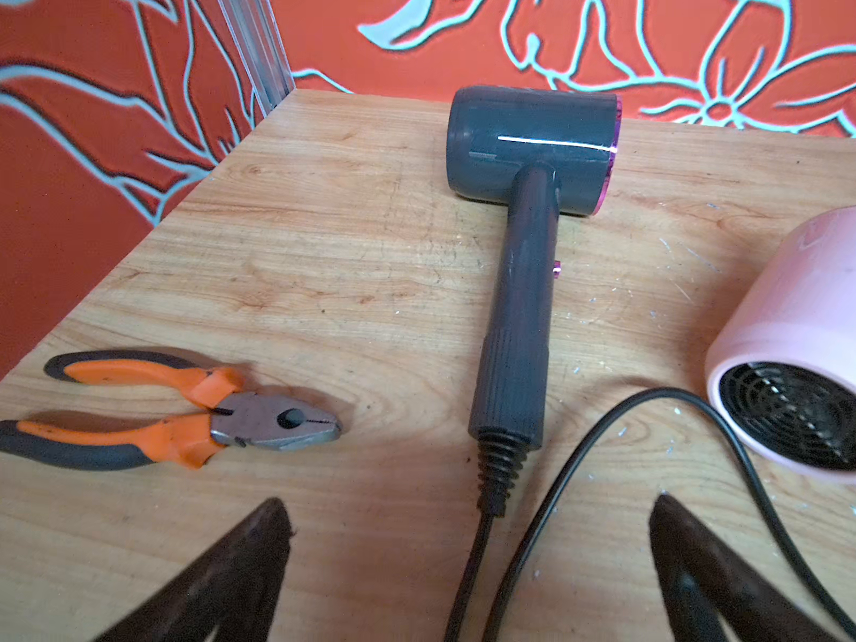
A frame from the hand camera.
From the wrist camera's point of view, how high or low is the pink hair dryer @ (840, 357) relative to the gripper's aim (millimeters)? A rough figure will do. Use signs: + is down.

-16

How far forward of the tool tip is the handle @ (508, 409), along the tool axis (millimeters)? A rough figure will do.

58

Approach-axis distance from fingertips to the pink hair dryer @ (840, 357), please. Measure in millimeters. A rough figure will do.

45

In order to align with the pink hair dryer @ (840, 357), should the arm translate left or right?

right

